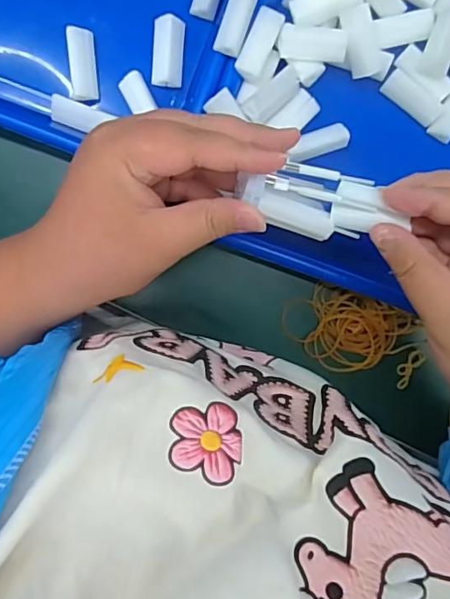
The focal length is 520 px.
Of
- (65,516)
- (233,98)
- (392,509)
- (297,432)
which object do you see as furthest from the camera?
(233,98)

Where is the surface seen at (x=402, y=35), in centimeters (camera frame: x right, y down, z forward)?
(12.7, -18.8, 35.9)

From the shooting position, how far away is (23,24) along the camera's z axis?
1.286ft

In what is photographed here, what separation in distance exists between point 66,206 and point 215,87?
0.14m

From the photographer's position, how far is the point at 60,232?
272mm

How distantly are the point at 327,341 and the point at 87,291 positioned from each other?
190mm

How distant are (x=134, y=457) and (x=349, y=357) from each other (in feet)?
0.74

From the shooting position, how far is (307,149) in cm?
36.2

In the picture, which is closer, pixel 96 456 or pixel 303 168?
pixel 96 456

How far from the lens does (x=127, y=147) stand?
0.25 meters

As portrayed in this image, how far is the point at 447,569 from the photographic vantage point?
0.20 m

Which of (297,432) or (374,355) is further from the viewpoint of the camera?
(374,355)

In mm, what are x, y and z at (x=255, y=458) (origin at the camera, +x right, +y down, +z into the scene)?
(14, 70, 233)

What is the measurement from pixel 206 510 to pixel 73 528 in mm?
50

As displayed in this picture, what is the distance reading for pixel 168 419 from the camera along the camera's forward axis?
226 millimetres

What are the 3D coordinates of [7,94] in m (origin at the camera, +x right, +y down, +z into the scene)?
(-0.152, -0.143, 0.365)

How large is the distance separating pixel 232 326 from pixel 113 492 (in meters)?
0.22

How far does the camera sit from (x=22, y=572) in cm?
17.8

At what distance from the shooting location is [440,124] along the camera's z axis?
14.61 inches

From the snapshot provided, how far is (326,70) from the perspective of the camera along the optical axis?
36.1 cm

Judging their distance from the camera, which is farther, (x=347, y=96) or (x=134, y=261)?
(x=347, y=96)

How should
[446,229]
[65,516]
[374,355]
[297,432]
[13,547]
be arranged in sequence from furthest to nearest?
[374,355], [446,229], [297,432], [65,516], [13,547]

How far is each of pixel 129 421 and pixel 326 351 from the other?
0.682 feet
